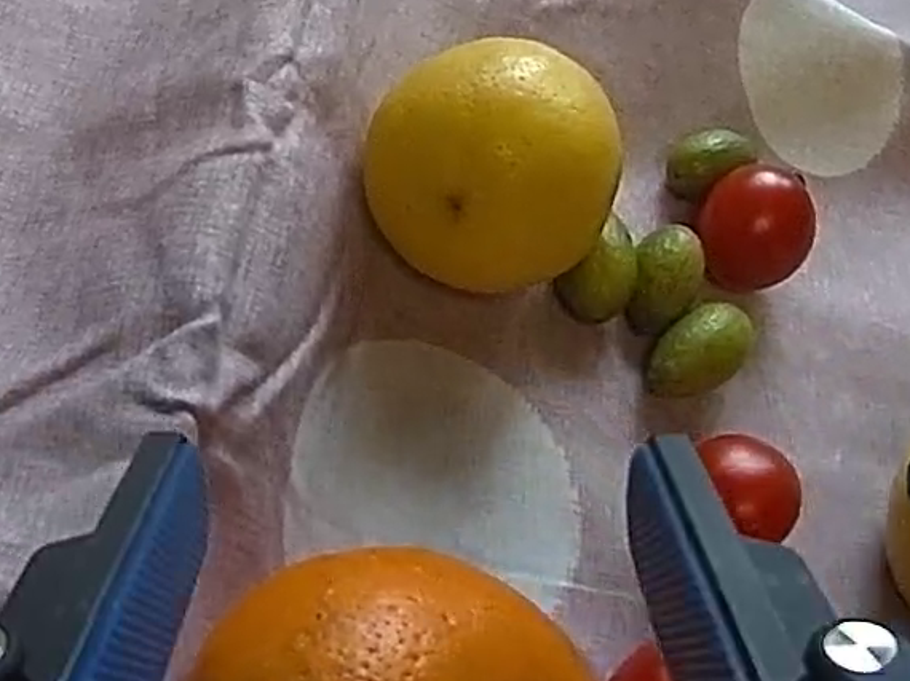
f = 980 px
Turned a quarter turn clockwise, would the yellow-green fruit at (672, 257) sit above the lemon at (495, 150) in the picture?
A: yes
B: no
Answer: B
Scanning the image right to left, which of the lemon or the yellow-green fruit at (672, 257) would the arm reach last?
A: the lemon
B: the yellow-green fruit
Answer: A
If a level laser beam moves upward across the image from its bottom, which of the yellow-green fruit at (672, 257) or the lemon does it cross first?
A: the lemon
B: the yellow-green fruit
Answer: B
